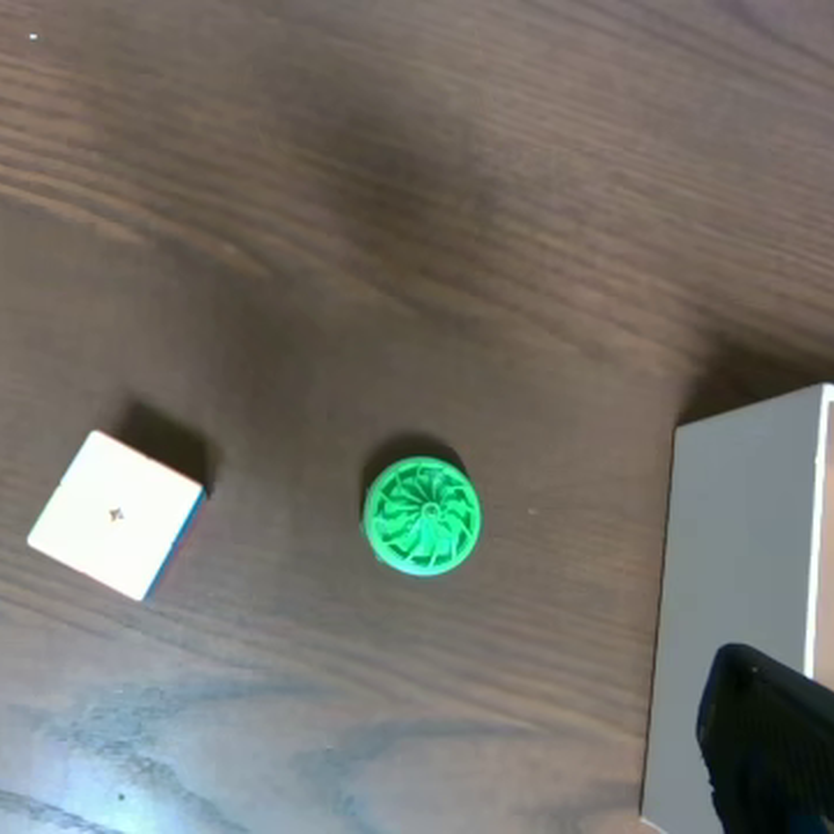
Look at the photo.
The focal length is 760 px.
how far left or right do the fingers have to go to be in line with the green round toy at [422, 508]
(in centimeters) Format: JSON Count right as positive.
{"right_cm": 4.0}
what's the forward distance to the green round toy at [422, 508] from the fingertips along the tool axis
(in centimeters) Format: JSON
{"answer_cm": 20.8}
